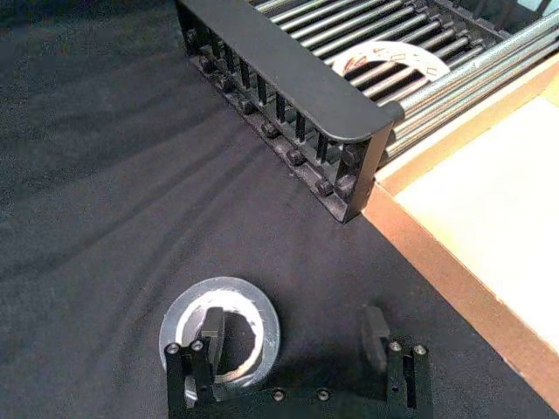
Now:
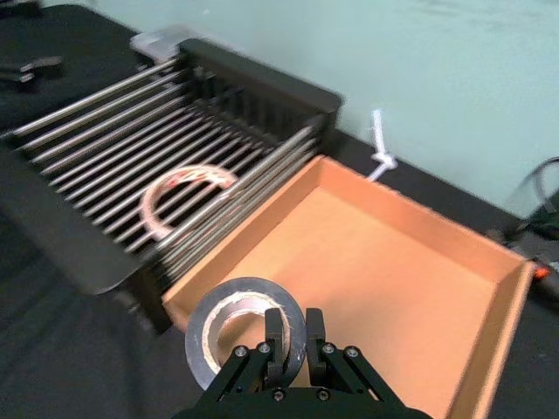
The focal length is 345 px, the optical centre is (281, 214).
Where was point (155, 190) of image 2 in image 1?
[347, 62]
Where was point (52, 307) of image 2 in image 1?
[229, 167]
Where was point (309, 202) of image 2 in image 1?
[527, 111]
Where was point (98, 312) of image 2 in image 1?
[276, 182]
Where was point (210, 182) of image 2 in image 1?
[407, 66]
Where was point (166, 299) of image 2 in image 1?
[379, 178]
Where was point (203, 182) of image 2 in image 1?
[397, 65]
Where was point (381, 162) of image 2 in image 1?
out of view
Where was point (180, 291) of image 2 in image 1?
[394, 173]
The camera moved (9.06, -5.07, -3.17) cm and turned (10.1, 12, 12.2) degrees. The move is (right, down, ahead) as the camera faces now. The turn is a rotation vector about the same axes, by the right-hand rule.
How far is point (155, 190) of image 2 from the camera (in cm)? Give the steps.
Same point in image 1: (347, 62)
Lens distortion: small
With the camera's turn undone = (347, 62) rotated by (-10.1, -12, -12.2) degrees = (248, 129)
Shift in x = 248 - 155 = 93 px
Pixels from centre = 248 - 281 = -33 px
Depth = (focal length * move right - pixels from centre * move ahead) / shift = (345 * 9.06 - (-33) * (-3.17)) / 93 = (3125.7 - 104.61) / 93 = 3021.09 / 93 = 32.5 cm
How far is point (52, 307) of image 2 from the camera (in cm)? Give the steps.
Same point in image 1: (229, 167)
Lens distortion: small
With the camera's turn undone = (229, 167) rotated by (-10.1, -12, -12.2) degrees = (150, 248)
Shift in x = 150 - 52 = 98 px
Pixels from centre = 150 - 281 = -131 px
Depth = (focal length * move right - pixels from centre * move ahead) / shift = (345 * 9.06 - (-131) * (-3.17)) / 98 = (3125.7 - 415.27) / 98 = 2710.43 / 98 = 27.7 cm
